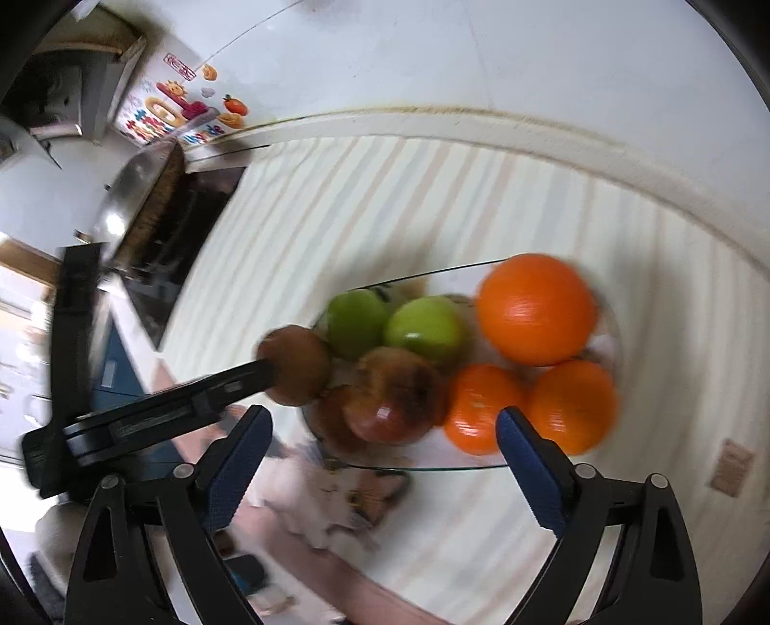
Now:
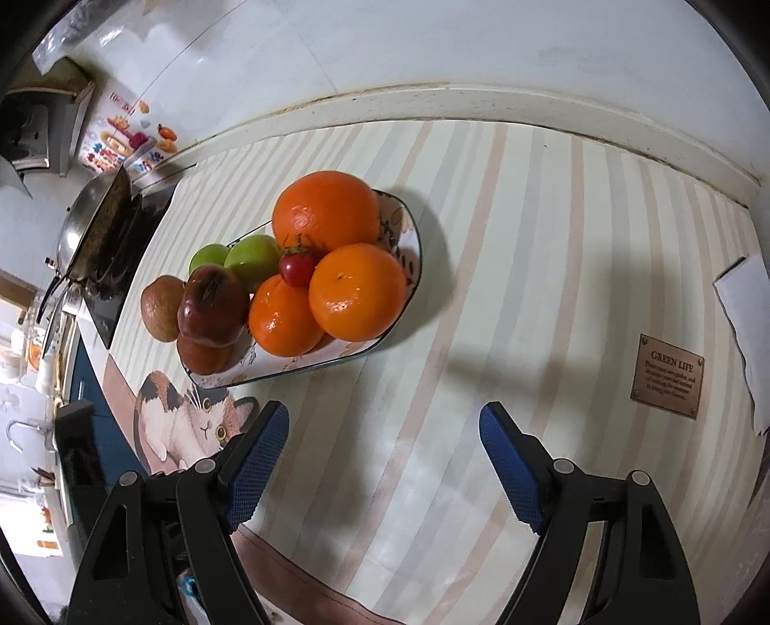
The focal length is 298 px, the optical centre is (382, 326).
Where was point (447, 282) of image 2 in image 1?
[617, 384]
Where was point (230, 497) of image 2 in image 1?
on the gripper
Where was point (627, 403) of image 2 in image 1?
[702, 487]
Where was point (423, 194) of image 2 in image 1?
[600, 276]
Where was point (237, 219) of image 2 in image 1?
[356, 238]
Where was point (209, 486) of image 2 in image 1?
on the gripper
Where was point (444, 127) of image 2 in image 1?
[609, 193]
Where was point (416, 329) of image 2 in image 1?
hidden
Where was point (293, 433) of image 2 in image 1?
[454, 509]
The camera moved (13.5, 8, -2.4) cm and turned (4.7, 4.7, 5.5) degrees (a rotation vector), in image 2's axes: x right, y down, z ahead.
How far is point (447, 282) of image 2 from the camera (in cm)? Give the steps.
Match in image 1: (617, 384)
Lens distortion: too large to triangulate
Depth ≈ 22.3 cm
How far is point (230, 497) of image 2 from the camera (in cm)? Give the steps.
Match in image 1: it moves with the camera, so can't triangulate
Depth ≈ 6.4 cm
